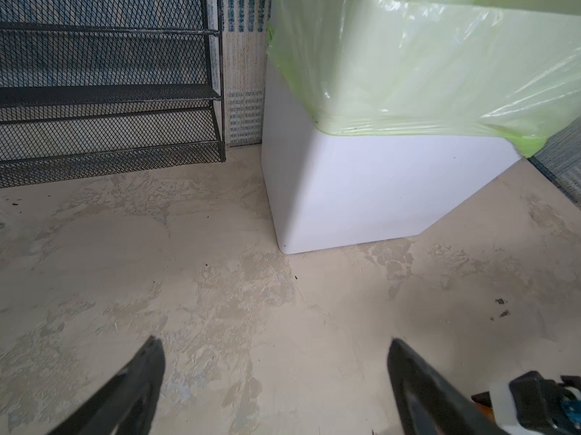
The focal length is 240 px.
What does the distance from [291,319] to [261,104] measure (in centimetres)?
36.2

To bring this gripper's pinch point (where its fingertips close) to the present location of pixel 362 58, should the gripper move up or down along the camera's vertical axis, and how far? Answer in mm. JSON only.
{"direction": "up", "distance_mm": 136}

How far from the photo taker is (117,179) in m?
0.404

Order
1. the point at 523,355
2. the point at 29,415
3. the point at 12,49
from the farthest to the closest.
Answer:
1. the point at 523,355
2. the point at 12,49
3. the point at 29,415

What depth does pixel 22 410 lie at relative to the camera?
0.801 ft

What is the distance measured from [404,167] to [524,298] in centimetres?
36.9

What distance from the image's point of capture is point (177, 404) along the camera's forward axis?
0.897ft

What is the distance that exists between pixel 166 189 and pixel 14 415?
302 millimetres

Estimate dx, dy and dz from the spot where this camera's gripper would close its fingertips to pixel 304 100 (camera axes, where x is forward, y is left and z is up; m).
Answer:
(0.097, -0.017, 0.135)

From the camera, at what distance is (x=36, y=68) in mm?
297

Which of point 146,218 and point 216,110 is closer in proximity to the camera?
point 146,218

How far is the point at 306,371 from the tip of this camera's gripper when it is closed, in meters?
0.259

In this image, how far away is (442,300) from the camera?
401 mm

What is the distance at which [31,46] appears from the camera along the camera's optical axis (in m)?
0.280

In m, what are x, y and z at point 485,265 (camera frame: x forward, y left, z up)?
(0.452, -0.339, -0.078)

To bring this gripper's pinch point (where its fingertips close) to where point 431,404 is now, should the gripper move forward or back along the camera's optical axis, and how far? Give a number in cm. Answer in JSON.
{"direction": "back", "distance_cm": 2.1}

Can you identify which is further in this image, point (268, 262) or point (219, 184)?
point (219, 184)

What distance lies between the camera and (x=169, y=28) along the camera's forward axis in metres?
0.313

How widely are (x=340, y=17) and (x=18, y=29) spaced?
37.4 centimetres

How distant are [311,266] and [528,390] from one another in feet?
0.803

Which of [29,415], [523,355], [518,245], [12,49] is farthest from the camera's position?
[518,245]

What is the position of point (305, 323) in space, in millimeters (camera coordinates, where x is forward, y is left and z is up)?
(344, -19, -137)

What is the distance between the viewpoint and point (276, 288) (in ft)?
1.185

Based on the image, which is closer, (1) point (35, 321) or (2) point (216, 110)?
(1) point (35, 321)

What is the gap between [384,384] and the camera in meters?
0.325

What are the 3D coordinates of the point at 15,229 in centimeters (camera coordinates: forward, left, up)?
(33.1, 40.3, -1.7)

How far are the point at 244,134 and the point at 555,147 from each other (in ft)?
2.526
